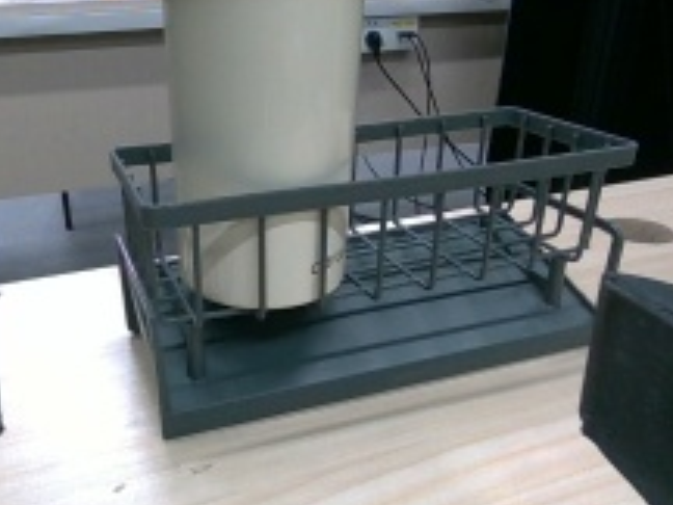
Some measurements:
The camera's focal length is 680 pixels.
point 590,475 to the tumbler at 263,79 dist: 19.8 cm
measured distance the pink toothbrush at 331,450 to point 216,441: Can't see any pink toothbrush
further back: point 658,394 or the basket at 447,331: The basket at 447,331
depth reading for point 425,466: 27.6 cm
point 634,20 depth estimate: 143.6 cm
